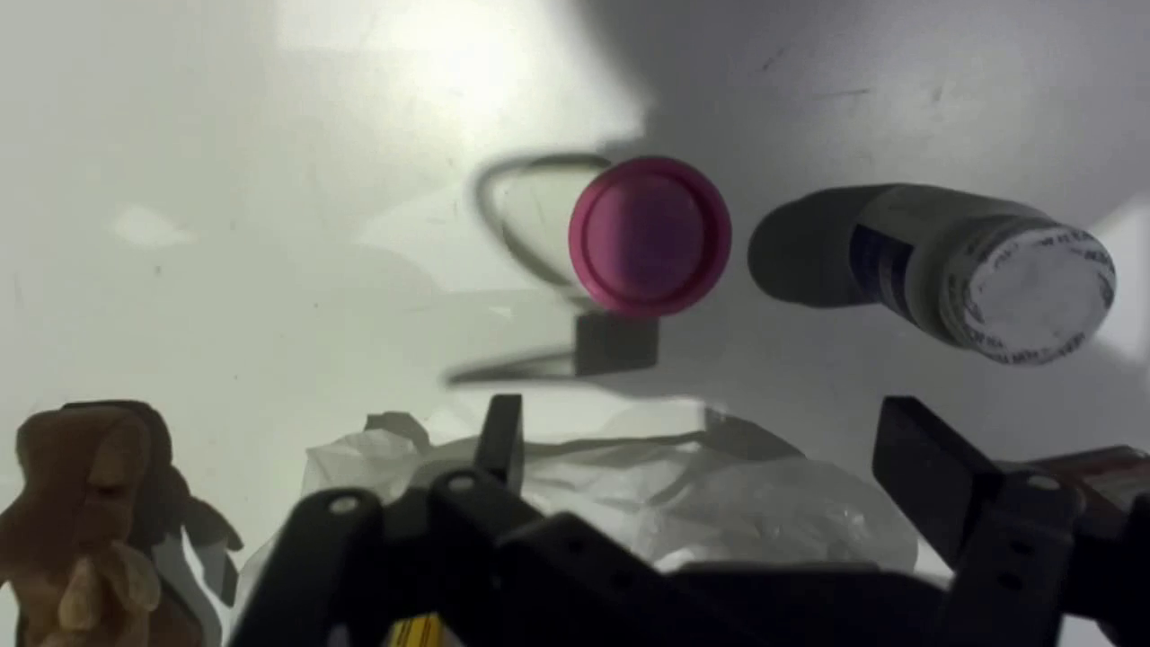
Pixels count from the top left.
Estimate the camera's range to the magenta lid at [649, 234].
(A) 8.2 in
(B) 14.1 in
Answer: A
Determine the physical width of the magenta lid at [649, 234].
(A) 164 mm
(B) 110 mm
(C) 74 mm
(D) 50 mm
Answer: D
